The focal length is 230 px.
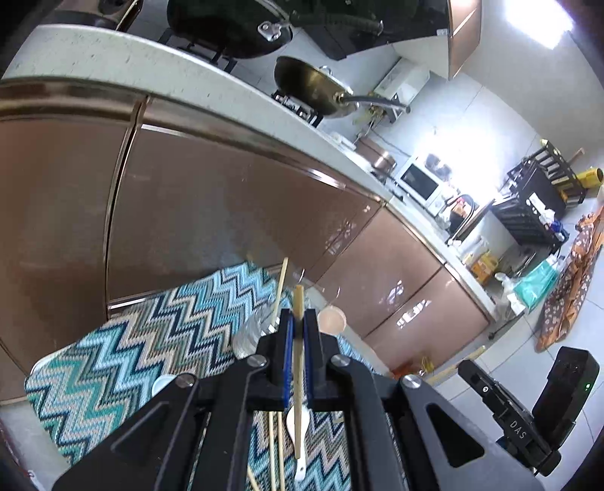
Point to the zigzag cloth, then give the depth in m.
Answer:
[113, 351], 0.215 m

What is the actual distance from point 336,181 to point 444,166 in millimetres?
1328

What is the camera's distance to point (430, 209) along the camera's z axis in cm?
144.2

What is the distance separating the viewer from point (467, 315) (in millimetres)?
957

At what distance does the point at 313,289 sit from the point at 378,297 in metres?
0.41

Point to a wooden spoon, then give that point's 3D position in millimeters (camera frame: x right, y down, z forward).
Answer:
(331, 321), at (52, 109, 363)

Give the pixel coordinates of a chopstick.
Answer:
(299, 363)

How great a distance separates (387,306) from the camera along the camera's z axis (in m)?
1.19

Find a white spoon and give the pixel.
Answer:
[305, 419]

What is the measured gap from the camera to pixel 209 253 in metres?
0.42

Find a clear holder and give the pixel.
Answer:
(253, 336)

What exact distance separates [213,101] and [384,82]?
1472 mm

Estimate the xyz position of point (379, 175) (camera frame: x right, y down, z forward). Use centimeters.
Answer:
(49.5, -48.1, 130.7)

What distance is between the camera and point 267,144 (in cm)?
31.2

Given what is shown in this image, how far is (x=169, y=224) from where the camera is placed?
292mm

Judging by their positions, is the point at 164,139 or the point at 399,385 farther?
the point at 164,139

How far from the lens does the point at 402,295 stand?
1.14 meters

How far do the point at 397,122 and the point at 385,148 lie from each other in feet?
0.82

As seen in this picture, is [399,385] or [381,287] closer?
[399,385]

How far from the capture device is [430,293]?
106.0cm

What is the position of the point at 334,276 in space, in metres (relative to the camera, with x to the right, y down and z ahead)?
(0.209, 0.129, 1.343)
